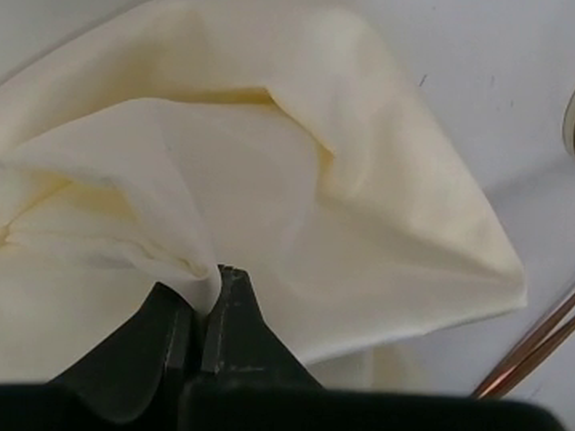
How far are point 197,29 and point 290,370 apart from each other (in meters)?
0.170

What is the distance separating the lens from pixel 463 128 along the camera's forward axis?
1.131ft

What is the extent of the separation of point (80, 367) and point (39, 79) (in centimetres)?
15.5

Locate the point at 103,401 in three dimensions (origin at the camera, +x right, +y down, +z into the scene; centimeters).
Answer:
(-2.1, 2.1, 7.0)

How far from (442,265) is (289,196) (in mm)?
55

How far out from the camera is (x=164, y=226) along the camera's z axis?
13.9cm

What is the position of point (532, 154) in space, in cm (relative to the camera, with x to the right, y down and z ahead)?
(14.3, -3.6, 38.1)

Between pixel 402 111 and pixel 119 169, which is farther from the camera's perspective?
pixel 402 111

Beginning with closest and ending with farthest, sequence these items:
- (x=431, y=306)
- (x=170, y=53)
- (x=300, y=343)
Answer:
(x=300, y=343) < (x=431, y=306) < (x=170, y=53)

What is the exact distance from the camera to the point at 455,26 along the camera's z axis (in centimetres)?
31.4

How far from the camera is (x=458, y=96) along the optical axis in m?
0.334

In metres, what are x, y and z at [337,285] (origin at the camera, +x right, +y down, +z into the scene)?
(0.015, 0.022, 0.196)

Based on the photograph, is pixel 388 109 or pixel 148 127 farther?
pixel 388 109

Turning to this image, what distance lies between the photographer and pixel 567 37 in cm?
35.5

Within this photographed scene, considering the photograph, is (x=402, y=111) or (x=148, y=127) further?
(x=402, y=111)

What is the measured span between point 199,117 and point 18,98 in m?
0.065

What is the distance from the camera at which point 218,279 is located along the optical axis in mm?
129

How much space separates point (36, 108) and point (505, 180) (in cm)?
27.2

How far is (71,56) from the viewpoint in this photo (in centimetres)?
21.5

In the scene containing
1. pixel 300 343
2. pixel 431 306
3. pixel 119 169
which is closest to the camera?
pixel 119 169

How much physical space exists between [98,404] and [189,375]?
0.034m

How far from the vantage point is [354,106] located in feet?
0.762

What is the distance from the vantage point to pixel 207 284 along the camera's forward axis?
0.409ft
